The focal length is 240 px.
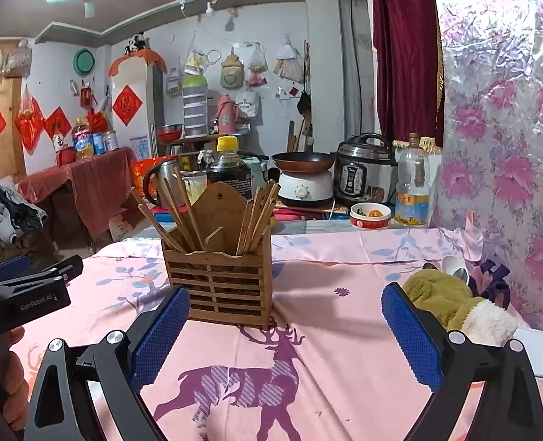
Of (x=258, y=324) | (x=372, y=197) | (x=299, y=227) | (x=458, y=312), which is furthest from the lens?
(x=372, y=197)

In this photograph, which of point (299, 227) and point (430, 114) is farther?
point (299, 227)

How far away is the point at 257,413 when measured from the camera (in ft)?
0.608

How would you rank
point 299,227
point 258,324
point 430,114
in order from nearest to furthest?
point 258,324 → point 430,114 → point 299,227

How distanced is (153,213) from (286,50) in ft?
6.556

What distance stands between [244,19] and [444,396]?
9.279ft

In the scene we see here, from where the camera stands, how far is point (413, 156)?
0.601m

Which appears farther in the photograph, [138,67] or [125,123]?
[125,123]

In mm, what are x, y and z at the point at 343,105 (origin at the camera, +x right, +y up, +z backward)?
(653, 1061, -1983)

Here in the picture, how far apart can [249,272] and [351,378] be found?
179 mm

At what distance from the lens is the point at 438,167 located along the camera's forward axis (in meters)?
0.564

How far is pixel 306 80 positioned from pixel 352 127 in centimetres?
64.9

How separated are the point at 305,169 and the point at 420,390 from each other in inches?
30.32

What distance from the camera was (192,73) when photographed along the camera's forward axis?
210.5 centimetres

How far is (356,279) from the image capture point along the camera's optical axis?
41.7cm

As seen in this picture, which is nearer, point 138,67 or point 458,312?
point 458,312

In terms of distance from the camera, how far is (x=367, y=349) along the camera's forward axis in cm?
25.6

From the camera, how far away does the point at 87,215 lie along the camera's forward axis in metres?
1.395

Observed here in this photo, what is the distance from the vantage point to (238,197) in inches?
13.34

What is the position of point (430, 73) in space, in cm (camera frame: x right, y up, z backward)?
(43.2, 40.8, -46.6)

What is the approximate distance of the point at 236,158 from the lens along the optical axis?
14.74 inches

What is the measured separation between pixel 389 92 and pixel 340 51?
1370 millimetres

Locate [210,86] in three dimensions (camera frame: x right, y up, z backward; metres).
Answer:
(-0.656, 1.381, -2.178)
